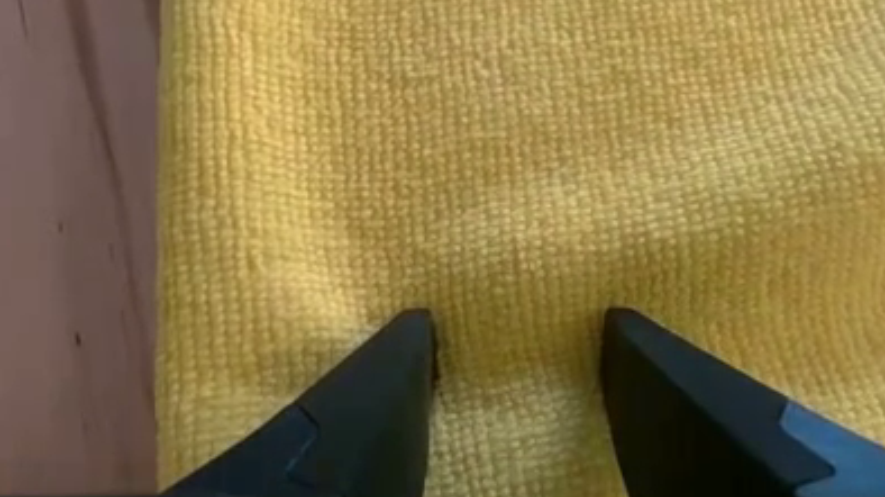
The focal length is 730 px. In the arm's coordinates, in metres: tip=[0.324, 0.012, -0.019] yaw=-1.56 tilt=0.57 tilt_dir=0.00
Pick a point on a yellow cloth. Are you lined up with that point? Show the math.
Yellow cloth: pixel (690, 66)
Spot straight below the gripper: (524, 342)
Gap right in the image ≈ 0.026 m
Gap up in the image ≈ 0.043 m
Image right, in the arm's axes = (cos(yaw), sin(yaw)) = (cos(-1.56), sin(-1.56)) = (0.011, -1.000)
Image up, in the arm's axes = (-sin(yaw), cos(yaw)) = (1.000, 0.011)
Move = gap right × image right + gap up × image up = 0.026 × (0.011, -1.000) + 0.043 × (1.000, 0.011) = (0.043, -0.026) m
New position = tip + move = (0.324, 0.012) + (0.043, -0.026) = (0.367, -0.014) m
Length of the move = √(0.043² + (-0.026)²) = 0.050 m
Lined up (within 0.02 m)? 0.050 ≥ 0.02, so no
